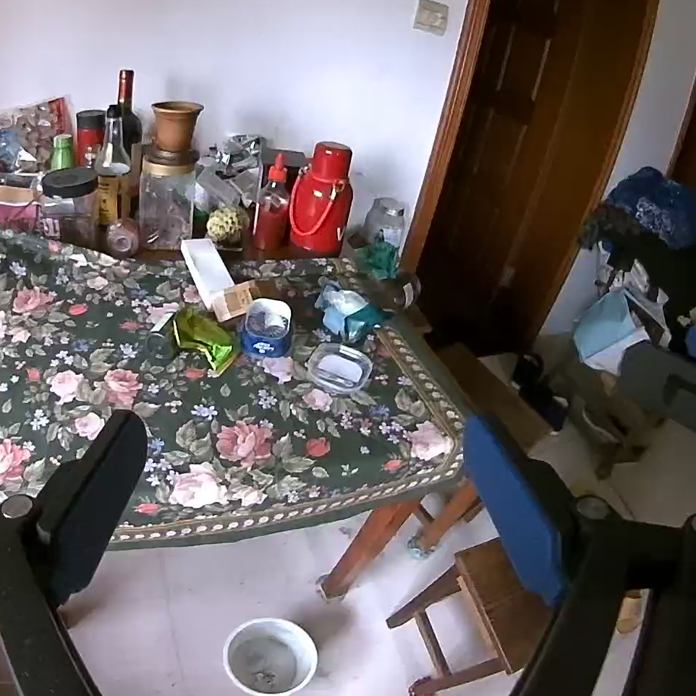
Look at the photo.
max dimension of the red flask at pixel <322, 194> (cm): 19
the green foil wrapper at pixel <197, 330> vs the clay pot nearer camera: green foil wrapper
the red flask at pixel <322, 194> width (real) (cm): 10
